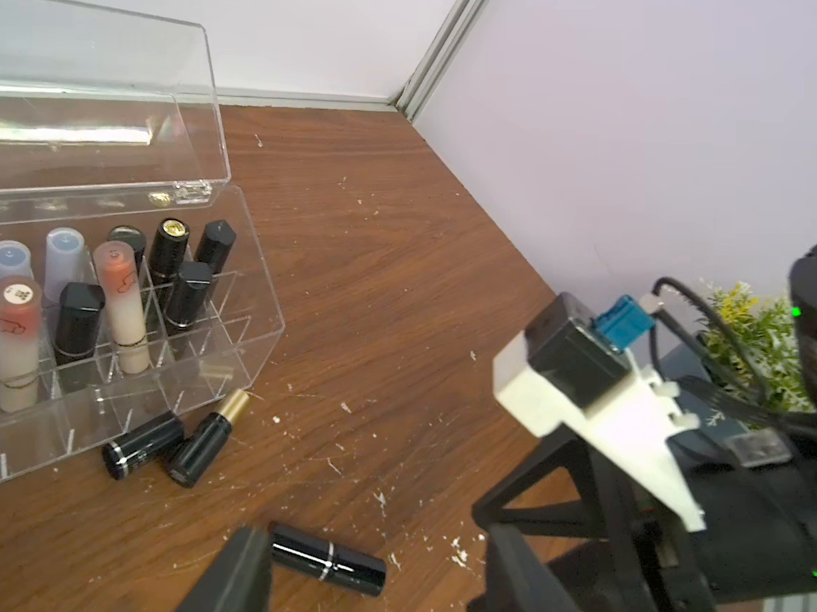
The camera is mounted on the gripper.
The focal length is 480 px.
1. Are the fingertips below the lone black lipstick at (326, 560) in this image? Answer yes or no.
No.
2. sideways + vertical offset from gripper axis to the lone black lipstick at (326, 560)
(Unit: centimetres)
You'd move 2.7 centimetres left and 18.3 centimetres down.
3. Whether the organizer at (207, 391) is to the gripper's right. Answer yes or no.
No
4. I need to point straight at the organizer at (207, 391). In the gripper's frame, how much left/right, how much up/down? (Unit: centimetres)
It's 10.7 centimetres left and 12.3 centimetres down in the gripper's frame.
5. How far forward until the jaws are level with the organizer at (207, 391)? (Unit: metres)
0.183 metres or so.
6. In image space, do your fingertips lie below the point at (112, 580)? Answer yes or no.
No.
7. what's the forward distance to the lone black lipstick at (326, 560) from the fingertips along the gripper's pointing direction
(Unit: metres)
Roughly 0.116 metres.
